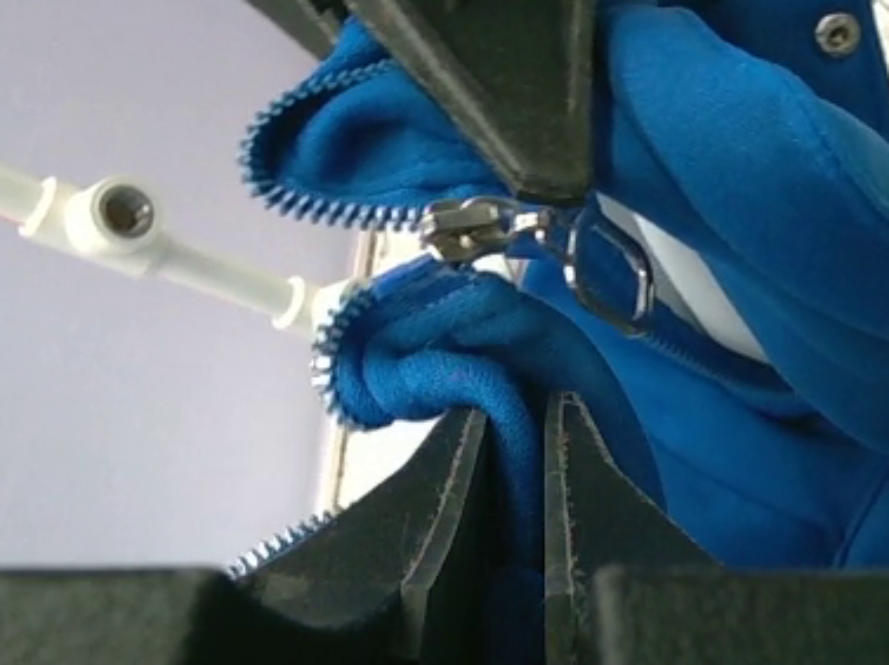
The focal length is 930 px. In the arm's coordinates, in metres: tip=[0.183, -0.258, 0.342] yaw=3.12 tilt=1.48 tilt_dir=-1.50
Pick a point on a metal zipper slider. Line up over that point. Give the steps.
Metal zipper slider: pixel (470, 229)
Spot straight below the gripper: (522, 415)
Offset right in the picture: about 0.008 m, after correcting for the viewing angle (in raw pixels, the point is left of the landing spot)
Offset up in the picture: about 0.022 m
Picture right, in the arm's axes = (cos(yaw), sin(yaw)) = (cos(3.12), sin(3.12)) = (-1.000, 0.022)
Picture up, in the arm's axes = (-sin(yaw), cos(yaw)) = (-0.022, -1.000)
Move = offset right * picture right + offset up * picture up = 0.008 * (-1.000, 0.022) + 0.022 * (-0.022, -1.000) = (-0.008, -0.022) m
Goal = tip + move = (0.183, -0.258) + (-0.008, -0.022) = (0.175, -0.280) m
Distance to move = sqrt((-0.008)^2 + (-0.022)^2) = 0.023 m
Lined up already (within 0.02 m)? 0.023 >= 0.02, so no
